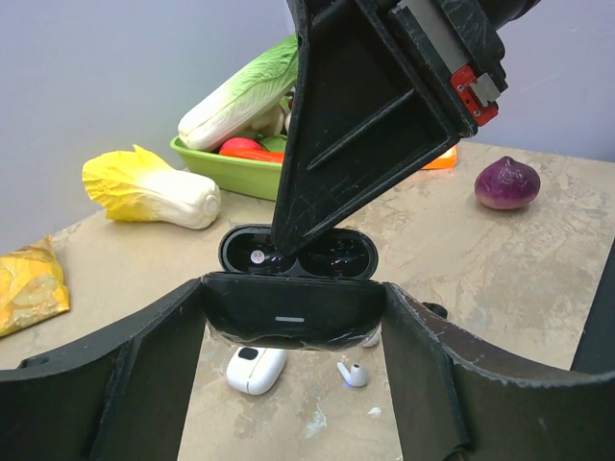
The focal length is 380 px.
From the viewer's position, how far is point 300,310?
0.427 feet

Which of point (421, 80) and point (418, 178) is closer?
point (421, 80)

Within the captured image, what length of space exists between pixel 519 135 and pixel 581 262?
1.091 ft

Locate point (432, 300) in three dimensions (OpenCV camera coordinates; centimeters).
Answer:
(12.1, 6.8, 38.0)

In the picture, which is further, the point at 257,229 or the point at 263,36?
the point at 263,36

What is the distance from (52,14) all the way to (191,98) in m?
0.242

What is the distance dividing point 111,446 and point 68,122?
0.652 m

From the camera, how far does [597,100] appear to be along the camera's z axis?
21.75 inches

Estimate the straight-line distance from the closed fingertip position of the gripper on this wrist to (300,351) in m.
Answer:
0.220

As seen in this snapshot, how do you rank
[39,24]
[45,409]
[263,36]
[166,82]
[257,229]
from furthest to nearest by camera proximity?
1. [263,36]
2. [166,82]
3. [39,24]
4. [257,229]
5. [45,409]

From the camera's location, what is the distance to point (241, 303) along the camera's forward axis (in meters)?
0.130

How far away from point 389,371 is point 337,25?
12.2cm

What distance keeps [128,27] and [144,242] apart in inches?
14.25

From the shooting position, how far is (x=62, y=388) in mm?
62

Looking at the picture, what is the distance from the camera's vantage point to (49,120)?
1.860 feet

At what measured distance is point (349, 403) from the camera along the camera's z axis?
0.990ft

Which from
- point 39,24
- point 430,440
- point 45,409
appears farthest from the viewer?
point 39,24

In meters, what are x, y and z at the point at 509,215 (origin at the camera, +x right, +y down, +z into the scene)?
(0.250, -0.023, 0.475)

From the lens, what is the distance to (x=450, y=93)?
12.2cm

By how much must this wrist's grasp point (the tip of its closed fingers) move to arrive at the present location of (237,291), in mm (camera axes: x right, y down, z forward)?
(-18, -4, -18)

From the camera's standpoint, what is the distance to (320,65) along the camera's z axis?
0.435ft

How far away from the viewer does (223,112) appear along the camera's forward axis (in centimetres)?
60.2

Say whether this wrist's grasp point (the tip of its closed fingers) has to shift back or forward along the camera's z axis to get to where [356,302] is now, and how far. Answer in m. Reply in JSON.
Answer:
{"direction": "back", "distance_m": 0.018}

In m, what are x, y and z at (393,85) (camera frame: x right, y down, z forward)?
(0.029, -0.053, 0.134)

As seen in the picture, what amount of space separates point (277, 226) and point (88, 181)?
1.695ft

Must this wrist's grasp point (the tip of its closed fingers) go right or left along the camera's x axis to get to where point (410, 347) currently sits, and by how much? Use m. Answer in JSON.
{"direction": "right", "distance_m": 0.036}

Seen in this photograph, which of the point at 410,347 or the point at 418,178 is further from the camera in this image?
the point at 418,178
